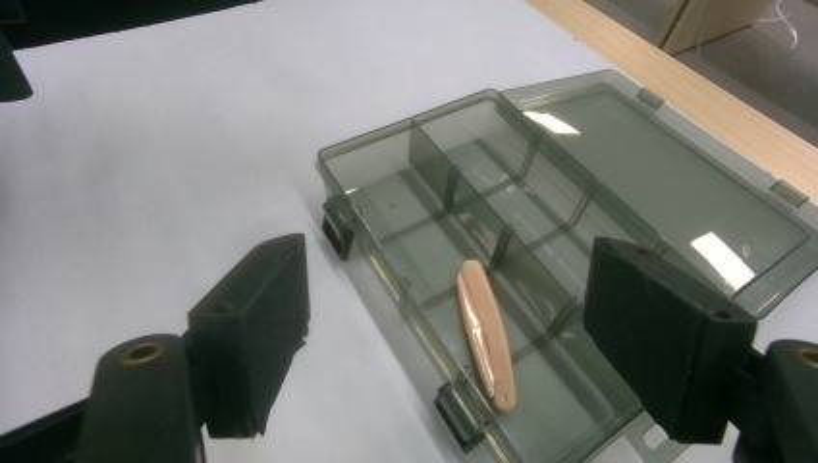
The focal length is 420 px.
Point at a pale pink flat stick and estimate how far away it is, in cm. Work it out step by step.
Pixel: (483, 334)
Edge pixels: (467, 261), (505, 411)
Apparent size = √((505 − 467)² + (411 − 261)²) = 155 px
Physical size ≈ 7.9 cm
Depth = focal length × physical size ÷ apparent size = 420 × 7.9 ÷ 155 = 21.4 cm
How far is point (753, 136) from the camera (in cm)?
35.5
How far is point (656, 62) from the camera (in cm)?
41.3
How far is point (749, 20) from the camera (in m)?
1.678
